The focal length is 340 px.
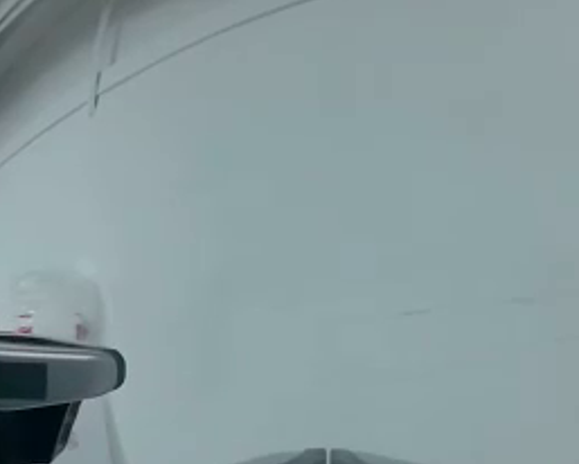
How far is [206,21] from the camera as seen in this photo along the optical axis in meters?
1.276

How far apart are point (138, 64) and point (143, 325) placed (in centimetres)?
108.9

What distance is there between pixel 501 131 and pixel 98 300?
145.5cm

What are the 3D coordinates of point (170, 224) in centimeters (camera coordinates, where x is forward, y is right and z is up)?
(113.3, -39.9, 3.1)

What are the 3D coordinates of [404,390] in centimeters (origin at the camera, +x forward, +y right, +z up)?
(73.5, 27.4, -38.5)

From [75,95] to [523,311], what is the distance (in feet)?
6.782

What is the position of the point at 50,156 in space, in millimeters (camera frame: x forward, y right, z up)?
(1579, -1202, 401)

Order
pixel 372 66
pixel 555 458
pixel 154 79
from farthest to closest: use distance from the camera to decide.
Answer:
pixel 154 79, pixel 372 66, pixel 555 458

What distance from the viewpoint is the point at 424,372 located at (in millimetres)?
725

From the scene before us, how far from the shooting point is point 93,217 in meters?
1.327

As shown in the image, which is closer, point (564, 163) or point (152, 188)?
point (564, 163)

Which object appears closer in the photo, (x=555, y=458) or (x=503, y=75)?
(x=555, y=458)

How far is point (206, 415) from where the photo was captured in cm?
95.2

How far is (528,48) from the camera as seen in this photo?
30.03 inches

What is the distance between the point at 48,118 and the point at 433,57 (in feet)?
6.182

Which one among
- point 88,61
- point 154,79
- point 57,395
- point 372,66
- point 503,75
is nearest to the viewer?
point 57,395

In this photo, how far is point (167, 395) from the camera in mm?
1026

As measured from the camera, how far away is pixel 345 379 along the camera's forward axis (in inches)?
31.51

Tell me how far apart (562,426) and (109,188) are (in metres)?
1.667

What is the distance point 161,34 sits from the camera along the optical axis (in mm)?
1405

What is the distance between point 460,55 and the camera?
0.838 m

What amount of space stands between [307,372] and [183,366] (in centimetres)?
42.3

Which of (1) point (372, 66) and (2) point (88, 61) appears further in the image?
(2) point (88, 61)
